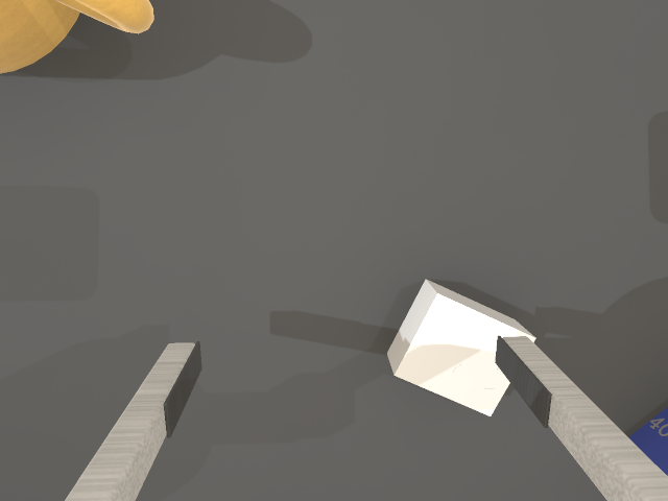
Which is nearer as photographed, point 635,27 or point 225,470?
point 635,27

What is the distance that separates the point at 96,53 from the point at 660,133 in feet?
0.634

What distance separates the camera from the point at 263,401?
183 mm

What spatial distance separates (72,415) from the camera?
182 mm

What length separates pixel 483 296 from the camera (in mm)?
177

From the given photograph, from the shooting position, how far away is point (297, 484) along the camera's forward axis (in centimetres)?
19.1

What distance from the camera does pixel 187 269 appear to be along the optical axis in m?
0.171

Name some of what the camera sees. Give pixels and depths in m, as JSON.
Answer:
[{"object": "block", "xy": [453, 348], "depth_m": 0.161}]

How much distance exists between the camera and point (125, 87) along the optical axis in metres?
0.158

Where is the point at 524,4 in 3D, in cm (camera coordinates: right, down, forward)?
(6.3, -8.1, 15.6)

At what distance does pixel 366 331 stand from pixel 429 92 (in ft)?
0.288

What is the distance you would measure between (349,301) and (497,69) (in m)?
0.095

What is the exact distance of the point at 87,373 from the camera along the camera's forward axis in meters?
0.179

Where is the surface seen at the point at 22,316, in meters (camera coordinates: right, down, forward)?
(-0.114, 0.024, 0.173)

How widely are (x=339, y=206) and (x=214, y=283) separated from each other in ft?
0.175

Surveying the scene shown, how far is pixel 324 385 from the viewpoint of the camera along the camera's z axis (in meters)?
0.182

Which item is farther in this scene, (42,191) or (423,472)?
(423,472)
